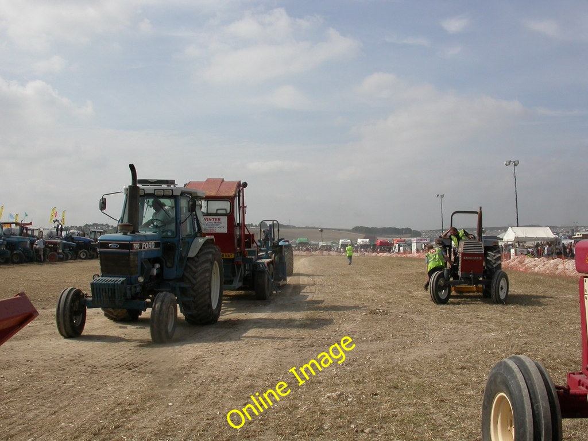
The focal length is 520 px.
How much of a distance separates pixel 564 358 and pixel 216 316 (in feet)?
18.0

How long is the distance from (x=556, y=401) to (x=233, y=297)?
1087 cm

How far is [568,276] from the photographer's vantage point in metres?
19.9

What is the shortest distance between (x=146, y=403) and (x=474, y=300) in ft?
30.2

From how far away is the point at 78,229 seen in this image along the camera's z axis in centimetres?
4481

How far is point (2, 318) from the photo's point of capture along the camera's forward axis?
319 cm

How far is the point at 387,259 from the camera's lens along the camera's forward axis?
40250 mm

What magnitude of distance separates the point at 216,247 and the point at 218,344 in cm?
272

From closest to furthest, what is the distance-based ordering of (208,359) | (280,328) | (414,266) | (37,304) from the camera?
(208,359) < (280,328) < (37,304) < (414,266)

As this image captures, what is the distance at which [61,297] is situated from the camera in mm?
7648

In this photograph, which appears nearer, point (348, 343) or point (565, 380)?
point (565, 380)

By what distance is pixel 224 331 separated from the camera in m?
8.52

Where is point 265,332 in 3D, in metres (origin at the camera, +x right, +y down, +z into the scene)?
(-0.46, 1.79, 8.32)

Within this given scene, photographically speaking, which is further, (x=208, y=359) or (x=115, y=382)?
(x=208, y=359)

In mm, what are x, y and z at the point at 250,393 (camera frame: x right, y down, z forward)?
(-430, 1694, 5078)

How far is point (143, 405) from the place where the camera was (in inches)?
185

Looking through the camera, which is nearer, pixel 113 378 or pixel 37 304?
pixel 113 378

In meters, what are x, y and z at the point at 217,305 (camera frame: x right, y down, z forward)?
(-1.39, 1.55, 9.49)

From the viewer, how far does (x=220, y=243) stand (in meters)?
12.1

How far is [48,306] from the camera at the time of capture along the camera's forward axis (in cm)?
1127

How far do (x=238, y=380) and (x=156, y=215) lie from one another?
14.5 ft

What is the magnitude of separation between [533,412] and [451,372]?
2756 mm

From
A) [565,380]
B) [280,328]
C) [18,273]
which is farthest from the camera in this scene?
[18,273]
